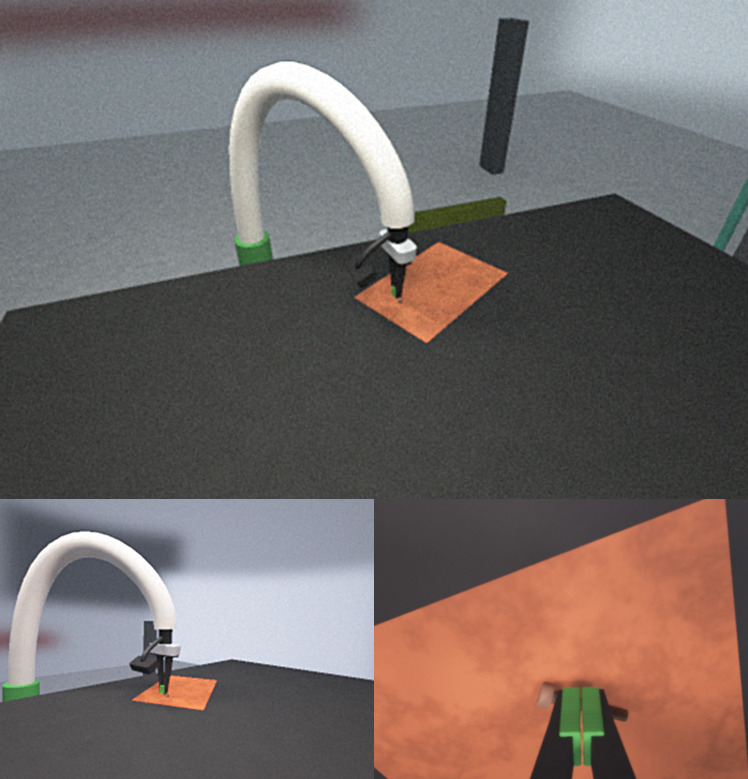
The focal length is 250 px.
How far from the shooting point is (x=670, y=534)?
3.38 inches

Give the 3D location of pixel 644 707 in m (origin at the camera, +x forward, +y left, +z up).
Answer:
(0.126, -0.042, -0.035)

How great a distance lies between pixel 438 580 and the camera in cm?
9.9

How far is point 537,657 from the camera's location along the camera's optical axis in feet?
0.373

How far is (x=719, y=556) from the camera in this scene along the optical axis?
3.48 inches

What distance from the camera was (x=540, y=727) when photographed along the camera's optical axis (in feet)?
0.444

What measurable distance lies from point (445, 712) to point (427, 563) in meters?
0.074

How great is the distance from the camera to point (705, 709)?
0.410 ft

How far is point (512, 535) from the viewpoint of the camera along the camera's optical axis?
0.294ft

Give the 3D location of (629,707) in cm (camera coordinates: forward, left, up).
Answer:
(12.6, -3.5, -3.4)

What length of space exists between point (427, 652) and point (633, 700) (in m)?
0.097

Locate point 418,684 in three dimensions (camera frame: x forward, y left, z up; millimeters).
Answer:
(124, 66, -21)

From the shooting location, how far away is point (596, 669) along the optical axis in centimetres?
11.5

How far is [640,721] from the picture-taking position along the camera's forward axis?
0.131 metres
